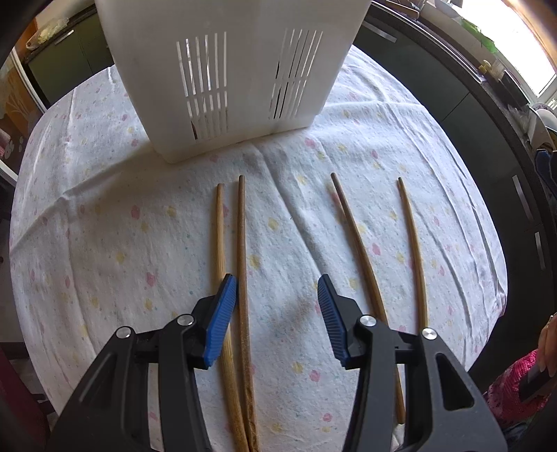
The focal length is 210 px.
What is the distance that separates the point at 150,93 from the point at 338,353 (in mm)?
149

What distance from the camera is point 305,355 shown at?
0.119m

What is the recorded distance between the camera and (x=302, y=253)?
139mm

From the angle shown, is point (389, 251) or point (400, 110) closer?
point (389, 251)

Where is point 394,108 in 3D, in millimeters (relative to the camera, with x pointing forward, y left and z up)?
(204, -144, 147)

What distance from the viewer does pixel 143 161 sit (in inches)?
5.57

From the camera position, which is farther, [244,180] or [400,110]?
[400,110]

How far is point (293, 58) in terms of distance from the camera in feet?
0.312

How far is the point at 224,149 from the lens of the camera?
0.489ft

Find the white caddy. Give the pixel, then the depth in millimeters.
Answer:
[230, 87], 101 millimeters

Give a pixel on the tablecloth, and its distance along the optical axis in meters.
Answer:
(104, 226), 0.123 meters

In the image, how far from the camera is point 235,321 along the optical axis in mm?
120

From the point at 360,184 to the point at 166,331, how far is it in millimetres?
165

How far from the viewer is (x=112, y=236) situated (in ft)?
0.400

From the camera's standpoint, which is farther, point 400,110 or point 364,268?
point 400,110

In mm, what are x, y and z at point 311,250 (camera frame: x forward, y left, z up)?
(141, -23, -15)

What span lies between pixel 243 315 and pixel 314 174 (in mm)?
113

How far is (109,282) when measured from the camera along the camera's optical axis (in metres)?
0.112

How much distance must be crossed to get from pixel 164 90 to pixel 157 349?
0.120m
